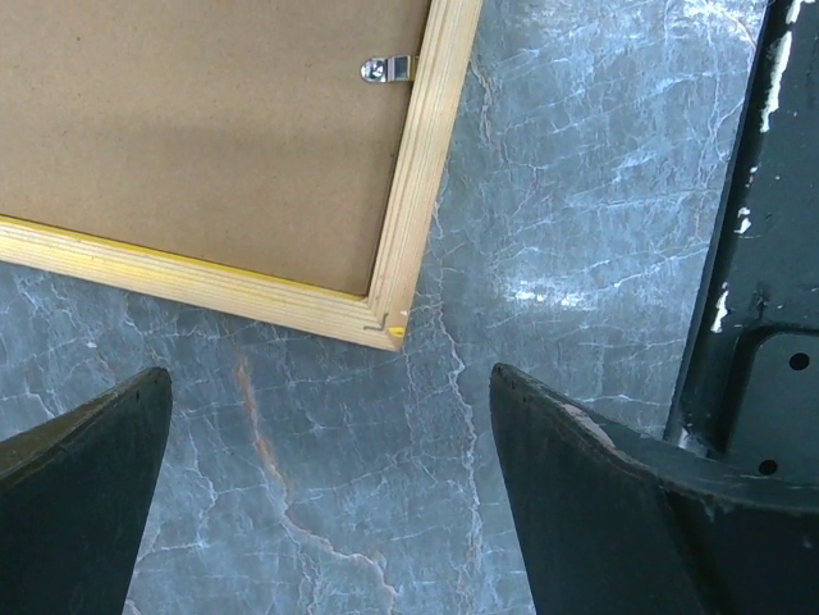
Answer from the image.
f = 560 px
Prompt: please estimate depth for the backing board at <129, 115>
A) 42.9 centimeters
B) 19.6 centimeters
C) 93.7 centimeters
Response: B) 19.6 centimeters

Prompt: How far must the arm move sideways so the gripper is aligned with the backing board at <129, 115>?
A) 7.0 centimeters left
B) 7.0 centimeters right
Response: A) 7.0 centimeters left

